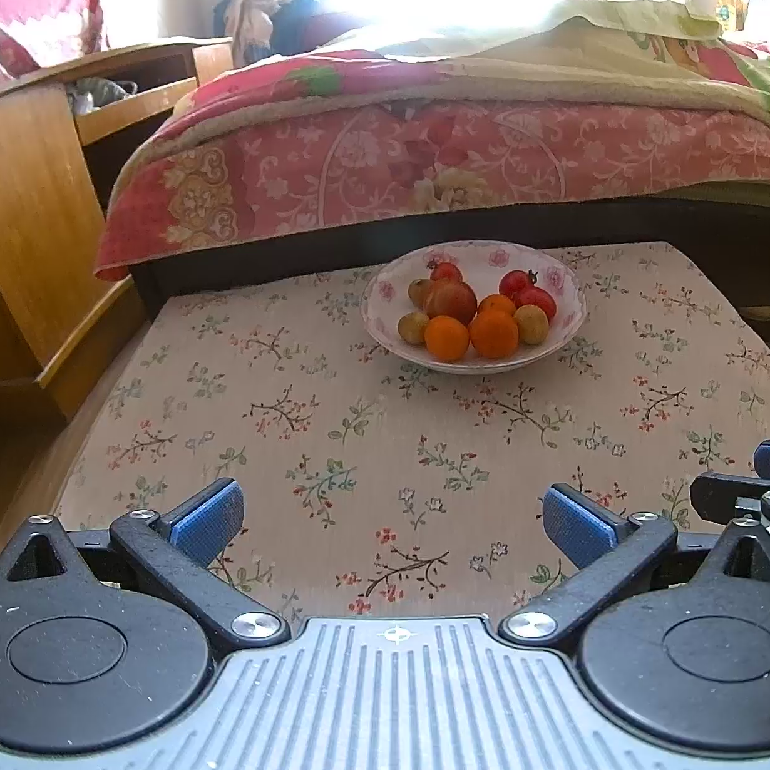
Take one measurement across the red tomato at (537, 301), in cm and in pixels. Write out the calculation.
Physical size ≈ 3.4 cm
Edges: (517, 293), (556, 309)
Size in the image = √((556 − 517)² + (309 − 293)²) = 42 px
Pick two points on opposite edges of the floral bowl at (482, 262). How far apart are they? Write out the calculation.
Physical size ≈ 17.6 cm
Edges: (361, 307), (585, 307)
Size in the image = 585 − 361 = 224 px
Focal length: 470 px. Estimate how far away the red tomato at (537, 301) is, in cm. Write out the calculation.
Distance from the camera = focal length × physical size / size in the image = 470 × 3.4 / 42 = 38.0 cm
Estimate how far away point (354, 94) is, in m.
0.390
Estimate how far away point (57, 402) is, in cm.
70.5
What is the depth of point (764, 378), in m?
0.290
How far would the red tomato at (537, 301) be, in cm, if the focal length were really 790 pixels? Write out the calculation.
Distance from the camera = focal length × physical size / size in the image = 790 × 3.4 / 42 = 64.0 cm
